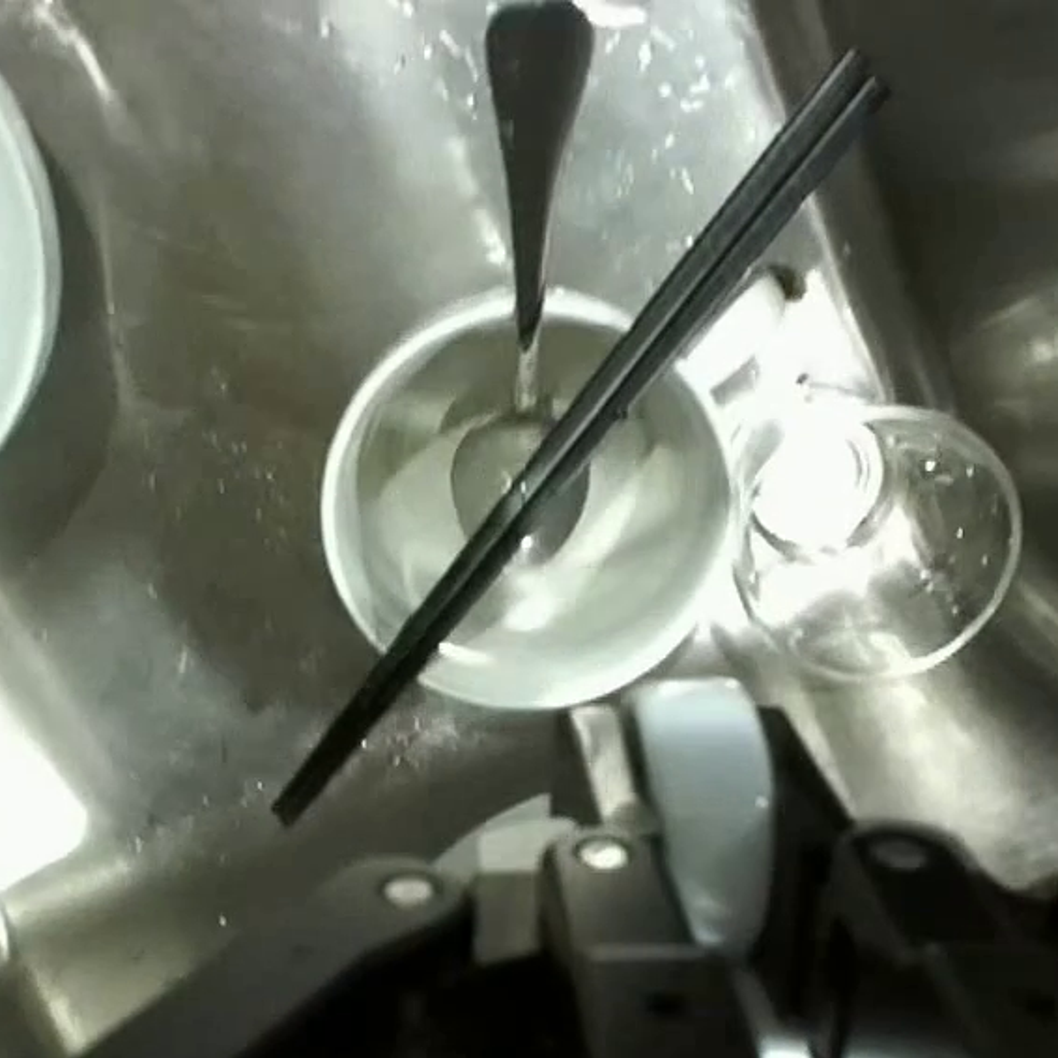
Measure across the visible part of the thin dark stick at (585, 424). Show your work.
Actual size ≈ 24.0 cm
Edge pixels: (274, 812), (868, 73)
Size in the image = sqrt((868 - 274)^2 + (812 - 73)^2) = 948 px
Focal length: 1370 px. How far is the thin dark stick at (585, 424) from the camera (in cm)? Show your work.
Depth = focal length * actual size / size in the image = 1370 * 24.0 / 948 = 34.7 cm
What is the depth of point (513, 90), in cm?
28.7
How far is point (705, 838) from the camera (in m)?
0.139
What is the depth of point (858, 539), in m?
0.432
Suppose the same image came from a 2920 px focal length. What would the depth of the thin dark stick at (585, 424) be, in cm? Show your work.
Depth = focal length * actual size / size in the image = 2920 * 24.0 / 948 = 73.9 cm
